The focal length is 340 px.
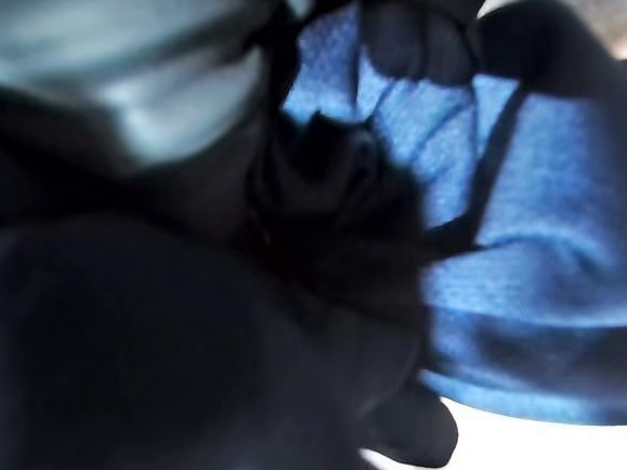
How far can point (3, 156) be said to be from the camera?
6.1 cm

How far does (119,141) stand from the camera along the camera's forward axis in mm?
69

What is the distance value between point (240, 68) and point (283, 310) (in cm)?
5.2

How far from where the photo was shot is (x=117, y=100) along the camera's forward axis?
65 mm

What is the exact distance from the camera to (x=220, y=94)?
0.073 meters

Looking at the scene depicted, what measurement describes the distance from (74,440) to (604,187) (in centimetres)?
10.8

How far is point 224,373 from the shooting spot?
52 millimetres

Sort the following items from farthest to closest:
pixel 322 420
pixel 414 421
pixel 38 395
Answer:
pixel 414 421 > pixel 322 420 > pixel 38 395

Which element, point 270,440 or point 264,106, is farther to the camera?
point 264,106

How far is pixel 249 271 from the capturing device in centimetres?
6.8

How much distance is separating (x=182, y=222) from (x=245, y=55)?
0.039m

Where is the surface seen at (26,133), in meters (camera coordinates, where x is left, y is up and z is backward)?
(0.054, 0.019, -0.063)

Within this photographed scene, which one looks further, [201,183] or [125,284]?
[201,183]

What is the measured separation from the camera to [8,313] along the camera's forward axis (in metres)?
0.044

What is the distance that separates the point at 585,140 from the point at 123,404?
0.104m

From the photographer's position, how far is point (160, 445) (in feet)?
0.141

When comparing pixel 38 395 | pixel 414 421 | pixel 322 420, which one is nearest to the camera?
pixel 38 395

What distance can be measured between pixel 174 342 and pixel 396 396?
0.237 ft

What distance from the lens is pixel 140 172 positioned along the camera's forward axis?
0.237 feet

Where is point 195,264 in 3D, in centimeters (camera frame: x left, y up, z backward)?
(2.1, -0.5, -6.0)

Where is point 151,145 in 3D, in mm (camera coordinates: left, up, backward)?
(34, 19, -71)

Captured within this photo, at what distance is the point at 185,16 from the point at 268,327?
5.8 cm
